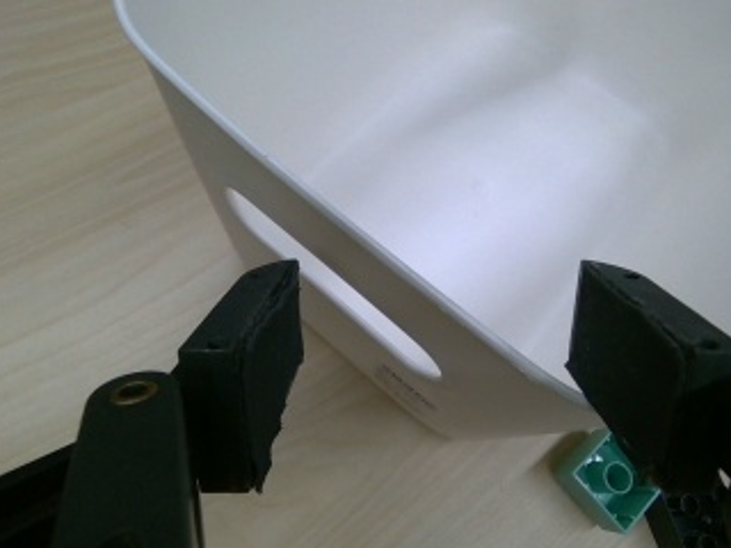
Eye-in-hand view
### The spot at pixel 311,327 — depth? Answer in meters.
0.243 meters

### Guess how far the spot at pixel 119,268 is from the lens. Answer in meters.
0.250 meters

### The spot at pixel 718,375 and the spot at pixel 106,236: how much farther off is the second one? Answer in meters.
0.192 meters

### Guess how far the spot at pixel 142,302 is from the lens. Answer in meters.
0.244 meters

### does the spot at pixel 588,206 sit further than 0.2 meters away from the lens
yes

